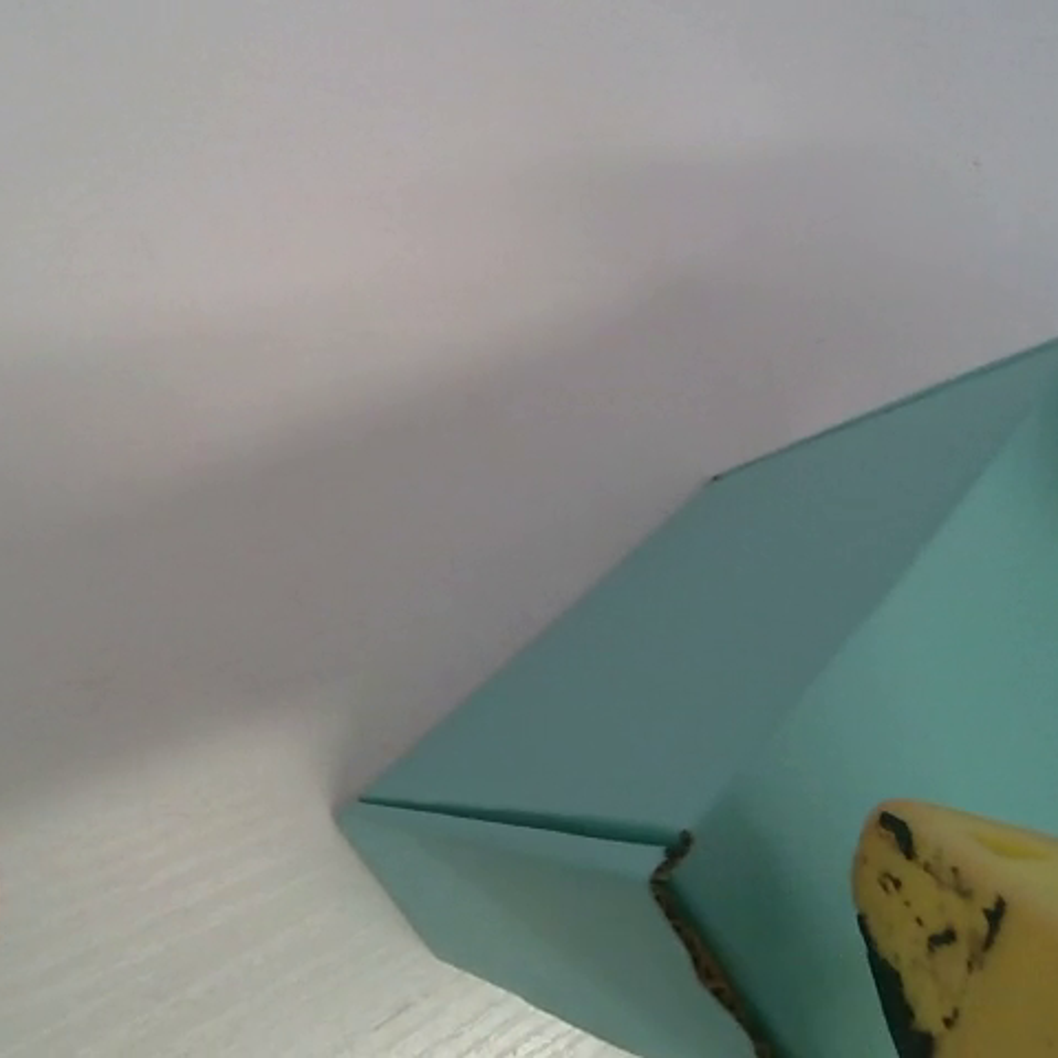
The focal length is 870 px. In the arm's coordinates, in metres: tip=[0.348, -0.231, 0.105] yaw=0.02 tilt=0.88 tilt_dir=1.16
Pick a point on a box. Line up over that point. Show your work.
Box: at (750, 706)
Spot straight below the gripper: (220, 831)
Offset right in the picture ≈ 0.048 m
Offset up in the picture ≈ 0.017 m
Picture right, in the arm's axes = (cos(yaw), sin(yaw)) = (cos(0.02), sin(0.02)) = (1.000, 0.020)
Picture up, in the arm's axes = (-sin(yaw), cos(yaw)) = (-0.020, 1.000)
Move = offset right * picture right + offset up * picture up = 0.048 * (1.000, 0.020) + 0.017 * (-0.020, 1.000) = (0.048, 0.018) m
New position = tip + move = (0.348, -0.231) + (0.048, 0.018) = (0.396, -0.213) m
Distance to move = sqrt(0.048^2 + 0.018^2) = 0.051 m
Lined up to begin with (within 0.02 m)? 0.051 >= 0.02, so no
